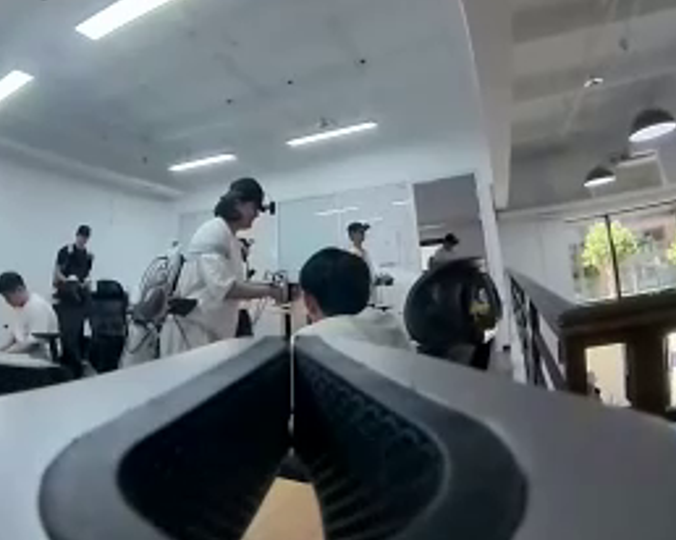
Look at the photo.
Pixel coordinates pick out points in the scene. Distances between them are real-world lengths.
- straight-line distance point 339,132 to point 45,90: 4.1 meters
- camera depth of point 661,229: 5.6 meters
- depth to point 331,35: 3.7 meters
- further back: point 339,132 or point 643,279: point 643,279
